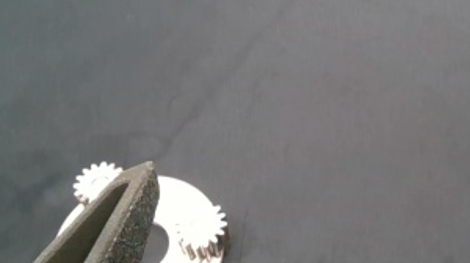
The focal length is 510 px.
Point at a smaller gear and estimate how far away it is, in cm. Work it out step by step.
Location: (199, 232)
Edge pixels: (181, 248), (226, 226)
Size in the image = √((226 - 181)² + (248 - 226)²) = 50 px
Actual size ≈ 4.0 cm
Depth = focal length × actual size / size in the image = 510 × 4.0 / 50 = 40.8 cm
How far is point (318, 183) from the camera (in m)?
0.471
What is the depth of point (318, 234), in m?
0.442
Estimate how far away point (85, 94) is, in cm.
52.7
